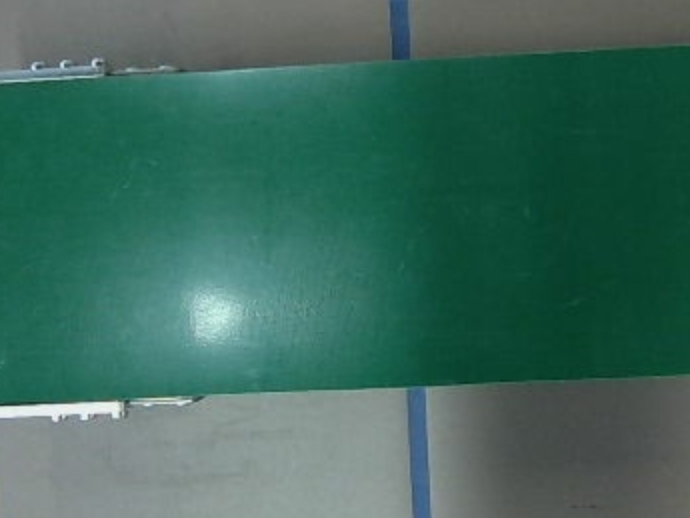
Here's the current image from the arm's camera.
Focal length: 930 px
Prompt: For this image, determine the depth of the surface at (x=533, y=147). Report lengths in cm. Use a full sentence.
Response: Looking through the camera, the surface at (x=533, y=147) is about 41.9 centimeters away.

Prompt: The surface at (x=199, y=429): less than 21 centimeters from camera?
Response: no

Prompt: From the camera, how far is the surface at (x=345, y=235)? Report lengths in cm. Use a full sentence.
Response: The surface at (x=345, y=235) is at a depth of 43.2 centimeters.

Prompt: Along the viewing direction, how far away is the surface at (x=421, y=417)? Report lengths in cm. Use a full sentence.
Response: The estimated depth of the surface at (x=421, y=417) from the camera is 49.5 centimeters.

Prompt: I'd like the distance from the camera to the surface at (x=493, y=103). Report lengths in cm. Use a full sentence.
Response: Seen from the camera, the surface at (x=493, y=103) lies at a depth of 42.1 centimeters.

